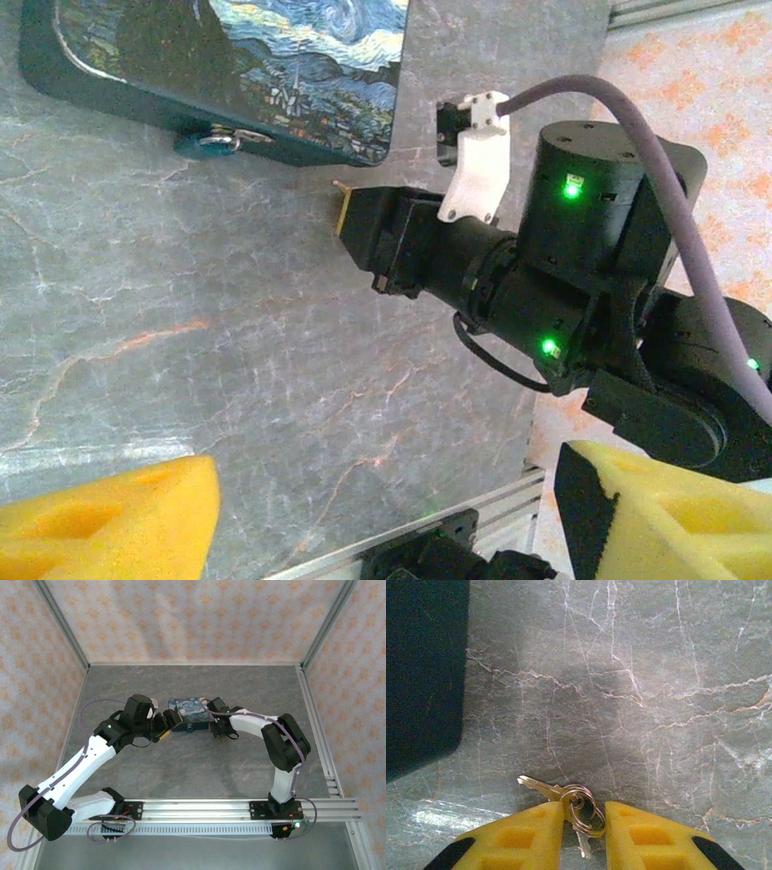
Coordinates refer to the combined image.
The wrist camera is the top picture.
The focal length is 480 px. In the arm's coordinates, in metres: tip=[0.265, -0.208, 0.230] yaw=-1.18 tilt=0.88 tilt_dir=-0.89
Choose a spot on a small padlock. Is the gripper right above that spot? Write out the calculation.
Small padlock: pixel (217, 140)
Going straight down, the gripper lands at: (59, 302)
Gap right in the picture ≈ 0.074 m
Gap up in the picture ≈ 0.078 m
Picture right, in the arm's axes = (cos(yaw), sin(yaw)) = (cos(-1.18), sin(-1.18)) = (0.381, -0.925)
Picture up, in the arm's axes = (-sin(yaw), cos(yaw)) = (0.925, 0.381)
Move = gap right × picture right + gap up × picture up = 0.074 × (0.381, -0.925) + 0.078 × (0.925, 0.381) = (0.100, -0.039) m
New position = tip + move = (0.265, -0.208) + (0.100, -0.039) = (0.365, -0.247) m
Distance to move = √(0.100² + (-0.039)²) = 0.107 m
Lined up (within 0.02 m)? 0.107 ≥ 0.02, so no
